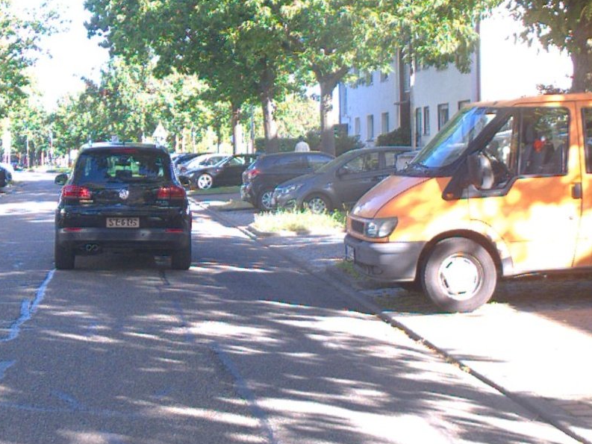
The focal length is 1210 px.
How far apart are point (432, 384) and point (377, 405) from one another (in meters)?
0.97

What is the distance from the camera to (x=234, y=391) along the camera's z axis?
791 cm

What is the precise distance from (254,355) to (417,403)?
1.88 meters

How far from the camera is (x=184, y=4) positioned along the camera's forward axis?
121 ft

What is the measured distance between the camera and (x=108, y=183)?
1505 centimetres

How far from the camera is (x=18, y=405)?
7273 millimetres

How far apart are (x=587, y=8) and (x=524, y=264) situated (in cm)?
362

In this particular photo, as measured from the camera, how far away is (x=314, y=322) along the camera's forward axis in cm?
1125

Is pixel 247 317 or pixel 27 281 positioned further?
pixel 27 281

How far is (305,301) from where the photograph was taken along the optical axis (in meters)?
12.9

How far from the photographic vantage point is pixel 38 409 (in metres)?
7.14

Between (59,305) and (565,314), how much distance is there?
4891 mm

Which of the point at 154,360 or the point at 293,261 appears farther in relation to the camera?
the point at 293,261

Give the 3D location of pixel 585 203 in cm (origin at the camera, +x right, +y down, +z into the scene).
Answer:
(279, -18, 1210)

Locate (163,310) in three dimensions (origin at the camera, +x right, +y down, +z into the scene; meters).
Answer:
(-1.31, 0.84, 11.92)

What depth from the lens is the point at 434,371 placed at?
8.91m

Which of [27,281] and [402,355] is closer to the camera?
[402,355]

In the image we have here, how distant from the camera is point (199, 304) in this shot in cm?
1246

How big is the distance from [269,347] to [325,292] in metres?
4.27

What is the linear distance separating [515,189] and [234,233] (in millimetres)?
12981

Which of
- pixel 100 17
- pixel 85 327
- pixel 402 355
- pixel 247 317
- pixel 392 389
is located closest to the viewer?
pixel 392 389

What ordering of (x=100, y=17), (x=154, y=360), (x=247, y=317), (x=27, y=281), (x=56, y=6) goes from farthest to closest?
1. (x=56, y=6)
2. (x=100, y=17)
3. (x=27, y=281)
4. (x=247, y=317)
5. (x=154, y=360)

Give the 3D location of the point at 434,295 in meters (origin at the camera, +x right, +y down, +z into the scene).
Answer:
(1.33, 0.67, 11.94)
